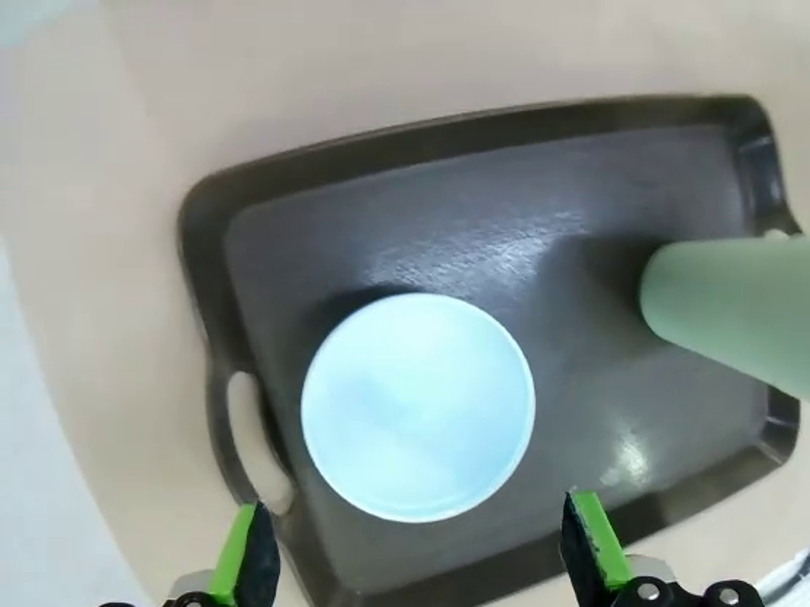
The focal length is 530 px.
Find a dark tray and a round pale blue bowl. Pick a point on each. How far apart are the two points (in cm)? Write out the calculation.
Dark tray: at (530, 212), depth ≈ 30.4 cm
Round pale blue bowl: at (419, 393), depth ≈ 28.1 cm
Difference in the image plane ≈ 12.2 cm
Depth difference = 30.4 − 28.1 = 2.3 cm
Straight-line distance = √(difference in the image plane² + depth difference²) = √(12.2² + 2.3²) = 12.4 cm
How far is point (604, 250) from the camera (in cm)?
32.2
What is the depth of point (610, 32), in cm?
29.7
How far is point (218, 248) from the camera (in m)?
0.260
